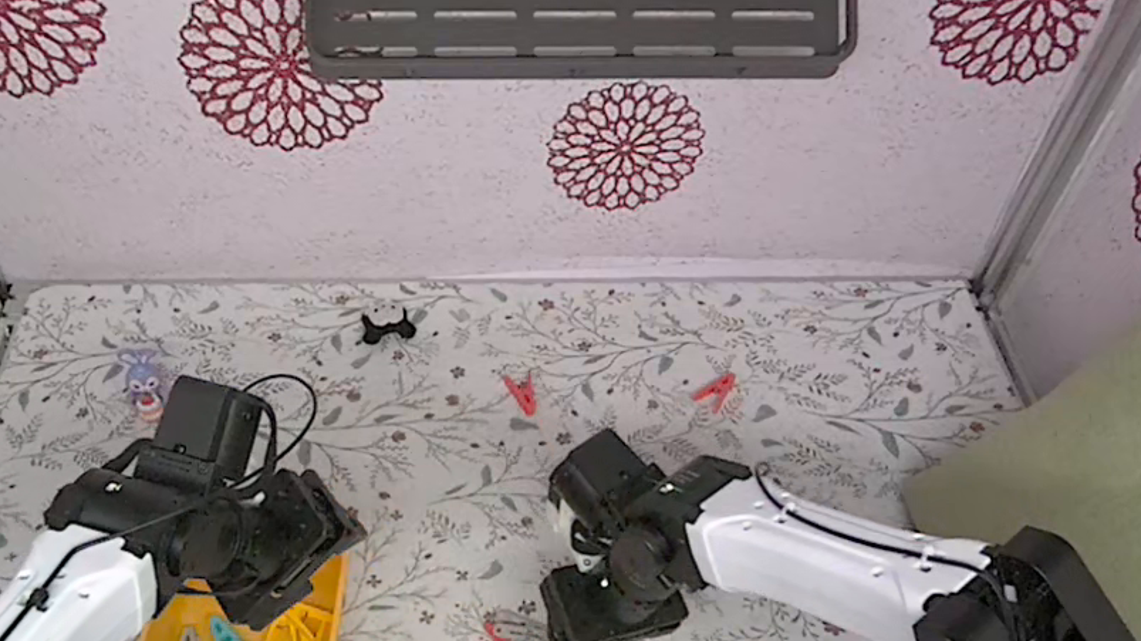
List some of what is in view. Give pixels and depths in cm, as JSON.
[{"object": "black bow clip", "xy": [405, 327], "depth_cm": 119.0}]
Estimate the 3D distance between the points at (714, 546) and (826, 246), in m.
0.726
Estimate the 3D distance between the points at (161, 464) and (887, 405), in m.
0.809
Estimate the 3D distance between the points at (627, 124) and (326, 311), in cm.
39.7
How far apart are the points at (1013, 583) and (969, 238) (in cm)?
83.8
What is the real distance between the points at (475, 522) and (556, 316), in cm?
29.7
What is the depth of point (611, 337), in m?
1.201
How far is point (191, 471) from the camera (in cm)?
65.2
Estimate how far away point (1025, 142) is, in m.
1.153
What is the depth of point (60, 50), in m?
1.045
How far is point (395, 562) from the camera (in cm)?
101.5
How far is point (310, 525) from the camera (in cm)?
74.2
